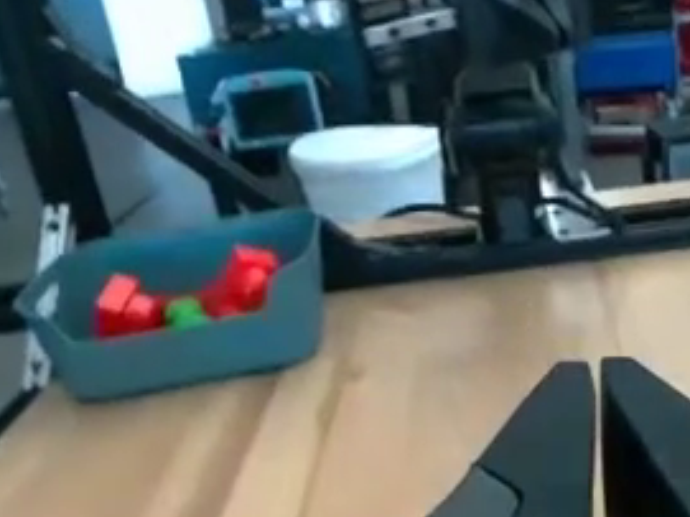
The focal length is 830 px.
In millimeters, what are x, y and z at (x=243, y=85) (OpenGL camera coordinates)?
(-304, 546, -2716)

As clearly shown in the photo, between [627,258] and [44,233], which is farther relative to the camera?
[44,233]

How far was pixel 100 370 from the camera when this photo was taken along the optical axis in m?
0.608

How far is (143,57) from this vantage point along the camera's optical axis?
487.1 centimetres

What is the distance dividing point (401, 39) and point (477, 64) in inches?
1.76

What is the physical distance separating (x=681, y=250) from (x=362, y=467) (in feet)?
1.159

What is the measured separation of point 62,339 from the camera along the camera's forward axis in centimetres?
60.0

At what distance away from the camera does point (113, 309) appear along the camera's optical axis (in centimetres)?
62.9

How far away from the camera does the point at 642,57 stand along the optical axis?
128.45 inches

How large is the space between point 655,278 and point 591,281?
2.00 inches

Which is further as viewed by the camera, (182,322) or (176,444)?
(182,322)

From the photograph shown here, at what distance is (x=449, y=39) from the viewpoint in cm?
45.5

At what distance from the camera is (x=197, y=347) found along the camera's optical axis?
1.974 ft

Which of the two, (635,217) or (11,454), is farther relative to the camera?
(635,217)

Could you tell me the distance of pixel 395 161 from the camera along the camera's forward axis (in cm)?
208.0

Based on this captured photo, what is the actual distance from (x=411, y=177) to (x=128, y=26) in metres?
3.260

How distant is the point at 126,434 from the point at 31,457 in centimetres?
5.7

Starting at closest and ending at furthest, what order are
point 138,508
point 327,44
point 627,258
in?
1. point 138,508
2. point 627,258
3. point 327,44

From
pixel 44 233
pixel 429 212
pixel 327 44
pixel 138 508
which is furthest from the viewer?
pixel 327 44

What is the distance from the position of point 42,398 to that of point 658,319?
1.465ft

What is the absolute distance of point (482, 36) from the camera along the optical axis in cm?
43.2

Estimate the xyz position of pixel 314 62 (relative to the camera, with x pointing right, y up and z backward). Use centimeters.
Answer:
(-8.5, 63.0, -272.6)

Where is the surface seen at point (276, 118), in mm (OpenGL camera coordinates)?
(-204, 448, -2735)
